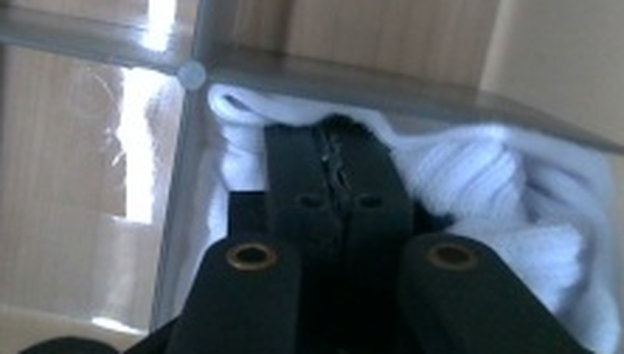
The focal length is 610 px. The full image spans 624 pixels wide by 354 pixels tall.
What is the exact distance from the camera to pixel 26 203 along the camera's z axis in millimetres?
134

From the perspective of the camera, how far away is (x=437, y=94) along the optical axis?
119mm

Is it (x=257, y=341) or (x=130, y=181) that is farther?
(x=130, y=181)

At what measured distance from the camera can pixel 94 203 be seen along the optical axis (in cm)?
13.4

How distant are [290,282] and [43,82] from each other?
86 mm

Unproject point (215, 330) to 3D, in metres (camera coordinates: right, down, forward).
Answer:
(-0.010, 0.015, 0.061)

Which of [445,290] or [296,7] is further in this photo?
[296,7]

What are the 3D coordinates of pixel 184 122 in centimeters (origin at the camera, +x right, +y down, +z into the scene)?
(-2.7, -1.1, 12.5)

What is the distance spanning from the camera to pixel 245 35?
124 mm

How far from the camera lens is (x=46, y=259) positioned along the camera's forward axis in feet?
0.452

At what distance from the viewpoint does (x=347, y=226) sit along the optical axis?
0.080 m

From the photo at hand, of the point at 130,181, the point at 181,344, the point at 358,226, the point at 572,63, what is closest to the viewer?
the point at 181,344

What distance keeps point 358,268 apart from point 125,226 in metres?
0.073

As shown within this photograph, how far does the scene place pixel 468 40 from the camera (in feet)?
0.415

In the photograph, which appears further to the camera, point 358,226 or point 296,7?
point 296,7

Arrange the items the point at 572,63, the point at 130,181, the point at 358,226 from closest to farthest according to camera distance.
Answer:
the point at 358,226 → the point at 572,63 → the point at 130,181

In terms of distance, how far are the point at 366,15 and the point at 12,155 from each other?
0.084 meters

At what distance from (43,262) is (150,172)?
0.034 metres

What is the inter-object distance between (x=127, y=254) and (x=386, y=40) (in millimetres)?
74

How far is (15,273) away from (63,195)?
0.023 m

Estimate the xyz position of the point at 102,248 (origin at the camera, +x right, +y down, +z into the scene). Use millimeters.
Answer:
(-48, 16, 137)

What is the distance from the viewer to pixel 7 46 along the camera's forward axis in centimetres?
12.3

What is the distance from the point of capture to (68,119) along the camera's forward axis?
12.9cm
